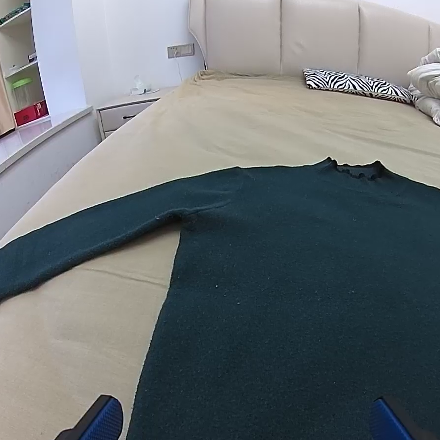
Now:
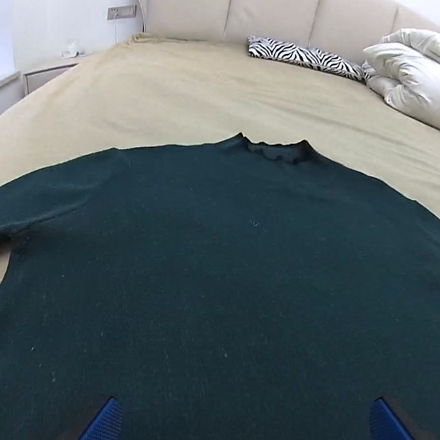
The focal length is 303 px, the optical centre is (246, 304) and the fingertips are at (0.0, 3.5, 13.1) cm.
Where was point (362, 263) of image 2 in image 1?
[433, 244]
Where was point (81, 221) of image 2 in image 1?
[234, 212]
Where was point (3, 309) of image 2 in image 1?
[187, 263]
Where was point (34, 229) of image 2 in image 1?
[200, 214]
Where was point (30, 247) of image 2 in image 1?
[197, 226]
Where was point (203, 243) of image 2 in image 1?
[326, 229]
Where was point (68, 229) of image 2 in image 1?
[227, 215]
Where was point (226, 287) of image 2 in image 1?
[346, 255]
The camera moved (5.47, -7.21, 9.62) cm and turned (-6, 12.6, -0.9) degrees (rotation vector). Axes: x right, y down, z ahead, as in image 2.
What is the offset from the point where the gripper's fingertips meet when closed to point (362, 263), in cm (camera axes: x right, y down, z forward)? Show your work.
In image 1: (433, 244)
Lens distortion: too large to triangulate
Depth ≈ 26.2 cm
Right of the camera ≈ 10.7 cm
Down from the camera ≈ -3.7 cm
From the fingertips = (right, down, depth) - fingertips = (10.7, -3.7, 26.2) - (0.0, 3.5, 13.1) = (10.7, -7.2, 13.1) cm
Between the fingers? no
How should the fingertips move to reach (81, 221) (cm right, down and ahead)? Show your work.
In image 1: (234, 212)
Lens distortion: too large to triangulate
Depth ≈ 22.3 cm
Right of the camera ≈ -14.0 cm
Down from the camera ≈ -7.1 cm
From the fingertips = (right, down, depth) - fingertips = (-14.0, -7.1, 22.3) - (0.0, 3.5, 13.1) = (-14.0, -10.6, 9.2) cm
Between the fingers? no
